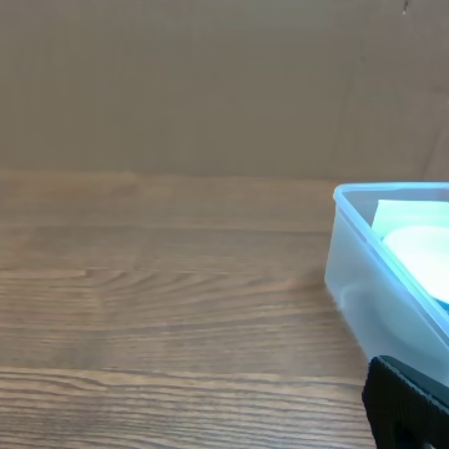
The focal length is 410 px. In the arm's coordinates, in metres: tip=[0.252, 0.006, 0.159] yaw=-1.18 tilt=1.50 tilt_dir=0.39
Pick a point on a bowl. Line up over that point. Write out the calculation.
Bowl: pixel (444, 261)
Spot straight below the gripper: below the picture
Gap right in the picture ≈ 0.250 m
Gap up in the picture ≈ 0.230 m
Picture right, in the arm's axes = (cos(yaw), sin(yaw)) = (cos(-1.18), sin(-1.18)) = (0.381, -0.925)
Picture up, in the arm's axes = (-sin(yaw), cos(yaw)) = (0.925, 0.381)
Move = gap right × picture right + gap up × picture up = 0.250 × (0.381, -0.925) + 0.230 × (0.925, 0.381) = (0.308, -0.144) m
Goal = tip + move = (0.252, 0.006) + (0.308, -0.144) = (0.560, -0.138) m
Length of the move = √(0.308² + (-0.144)²) = 0.340 m
Lined up before the move (within 0.02 m)? 0.340 ≥ 0.02, so no
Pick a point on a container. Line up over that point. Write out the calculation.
Container: pixel (356, 270)
Spot straight below the gripper: below the picture
Gap right in the picture ≈ 0.153 m
Gap up in the picture ≈ 0.195 m
Picture right, in the arm's axes = (cos(yaw), sin(yaw)) = (cos(-1.18), sin(-1.18)) = (0.381, -0.925)
Picture up, in the arm's axes = (-sin(yaw), cos(yaw)) = (0.925, 0.381)
Move = gap right × picture right + gap up × picture up = 0.153 × (0.381, -0.925) + 0.195 × (0.925, 0.381) = (0.239, -0.067) m
Goal = tip + move = (0.252, 0.006) + (0.239, -0.067) = (0.491, -0.061) m
Length of the move = √(0.239² + (-0.067)²) = 0.248 m
Lined up before the move (within 0.02 m)? 0.248 ≥ 0.02, so no
